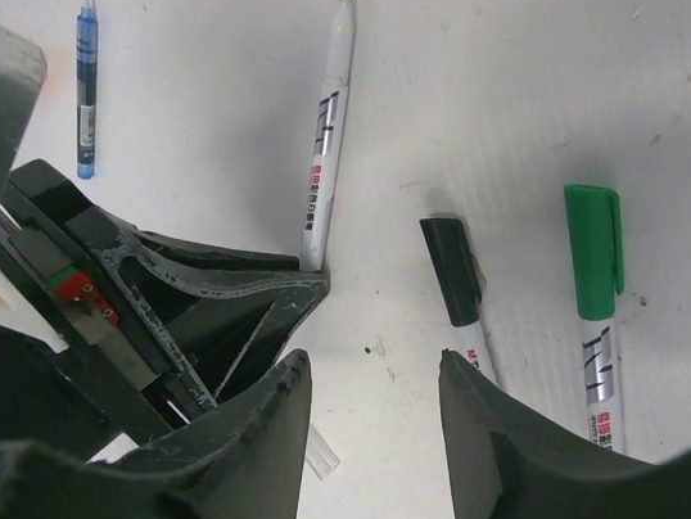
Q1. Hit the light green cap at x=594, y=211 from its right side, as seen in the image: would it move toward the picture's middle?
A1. Yes

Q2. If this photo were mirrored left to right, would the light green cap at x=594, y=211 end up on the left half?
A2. Yes

